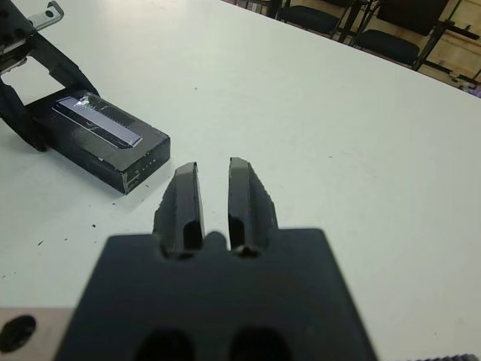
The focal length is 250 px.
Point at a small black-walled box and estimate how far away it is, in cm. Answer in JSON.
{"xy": [106, 140], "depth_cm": 20.0}
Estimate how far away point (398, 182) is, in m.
0.260
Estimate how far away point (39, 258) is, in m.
0.154
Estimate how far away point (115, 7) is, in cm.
49.4
